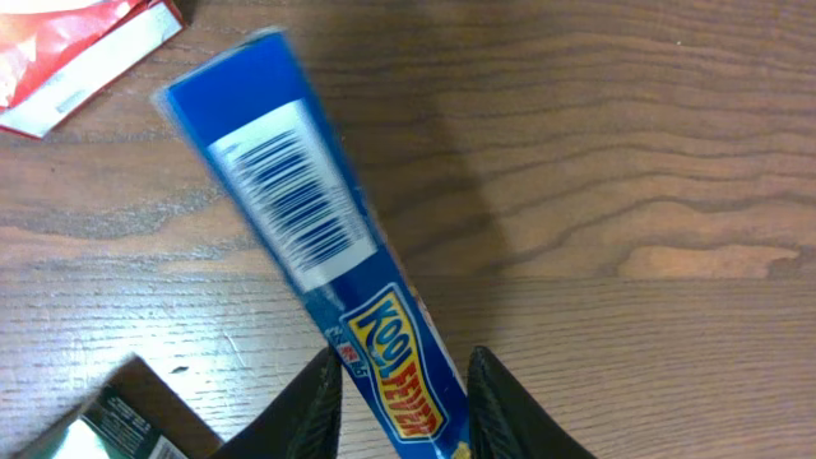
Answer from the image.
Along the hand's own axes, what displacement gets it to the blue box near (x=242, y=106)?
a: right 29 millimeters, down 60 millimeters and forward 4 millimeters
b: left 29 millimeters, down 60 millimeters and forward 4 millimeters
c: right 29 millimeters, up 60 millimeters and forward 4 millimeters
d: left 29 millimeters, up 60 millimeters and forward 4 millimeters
d
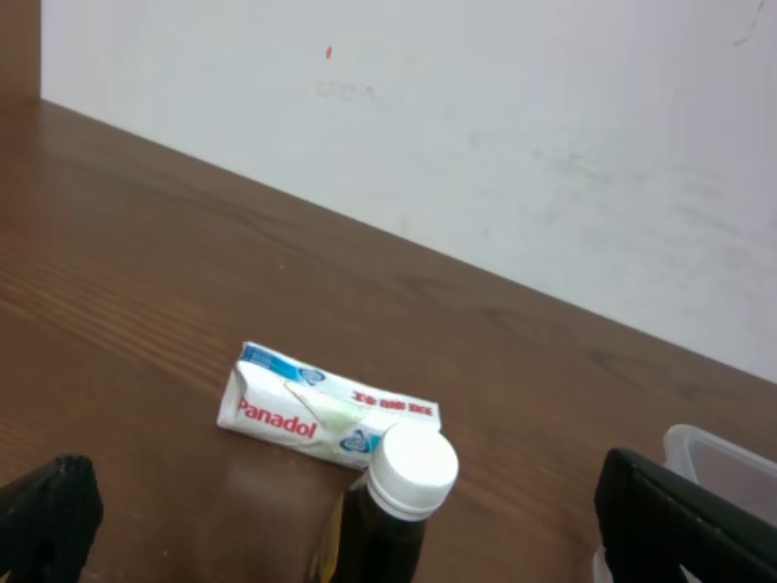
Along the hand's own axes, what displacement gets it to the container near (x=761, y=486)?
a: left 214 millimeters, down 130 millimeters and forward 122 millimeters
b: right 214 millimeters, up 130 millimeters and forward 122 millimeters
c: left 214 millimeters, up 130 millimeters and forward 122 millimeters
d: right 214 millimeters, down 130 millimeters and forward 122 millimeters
d
